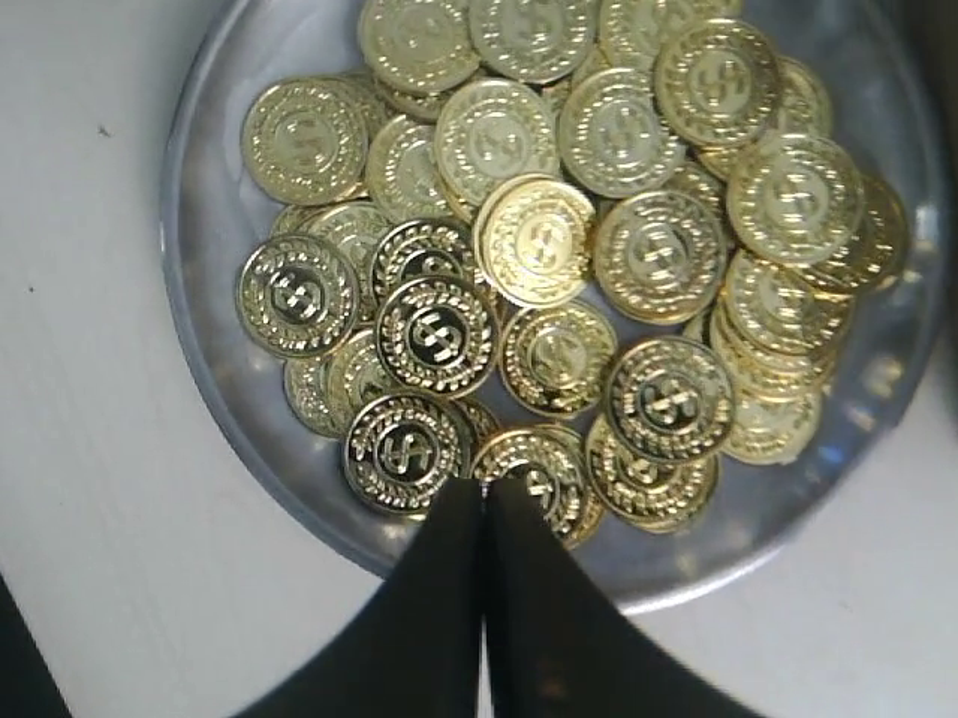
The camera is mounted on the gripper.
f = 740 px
**Question:** To centre the coin located at x=297, y=287 in view, should the wrist camera pan left or right?
**Answer:** left

**Question:** Measured horizontally, which side edge of the photo is a longer distance from the plate located at x=217, y=216: right or left?
**Answer:** right

